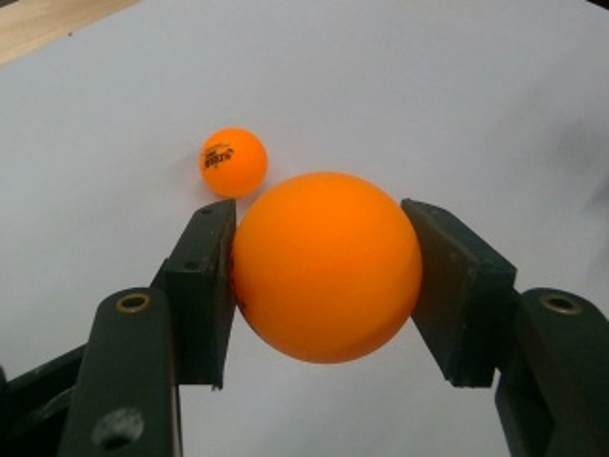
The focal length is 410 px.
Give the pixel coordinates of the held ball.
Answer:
(328, 265)

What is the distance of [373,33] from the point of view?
1.179 ft

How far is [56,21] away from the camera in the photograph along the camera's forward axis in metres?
0.350

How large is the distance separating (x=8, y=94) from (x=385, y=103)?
272mm

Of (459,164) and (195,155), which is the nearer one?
(195,155)

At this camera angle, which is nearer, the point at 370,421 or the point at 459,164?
the point at 370,421

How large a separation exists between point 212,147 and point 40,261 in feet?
0.372

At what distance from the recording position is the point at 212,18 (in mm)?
344

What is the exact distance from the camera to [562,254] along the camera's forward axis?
10.37 inches

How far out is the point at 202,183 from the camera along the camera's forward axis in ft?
0.836

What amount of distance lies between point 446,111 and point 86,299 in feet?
0.909

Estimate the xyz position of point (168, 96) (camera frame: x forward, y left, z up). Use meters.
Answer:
(0.290, 0.098, 0.096)

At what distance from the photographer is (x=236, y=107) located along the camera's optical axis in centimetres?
29.3

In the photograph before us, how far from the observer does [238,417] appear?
190 millimetres

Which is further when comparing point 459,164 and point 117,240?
point 459,164

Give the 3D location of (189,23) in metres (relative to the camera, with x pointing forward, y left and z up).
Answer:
(0.336, 0.096, 0.171)

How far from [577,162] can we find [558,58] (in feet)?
0.397

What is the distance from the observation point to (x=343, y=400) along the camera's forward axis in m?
0.200
